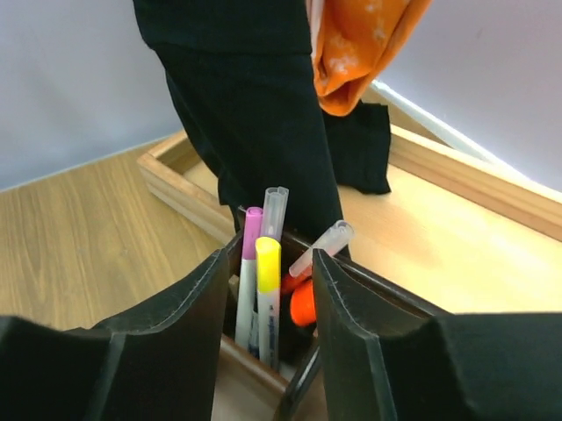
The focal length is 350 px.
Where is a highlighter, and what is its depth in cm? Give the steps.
Pixel: (268, 247)
Opposite edges: (257, 303), (279, 303)
Size in pixels = 279 - 257 = 22 px
Actual size ≈ 1.2 cm
Distance from the camera = focal length * actual size / size in pixels = 350 * 1.2 / 22 = 19.1 cm
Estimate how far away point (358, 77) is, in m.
0.268
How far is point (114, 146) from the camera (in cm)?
52.0
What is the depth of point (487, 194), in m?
0.388
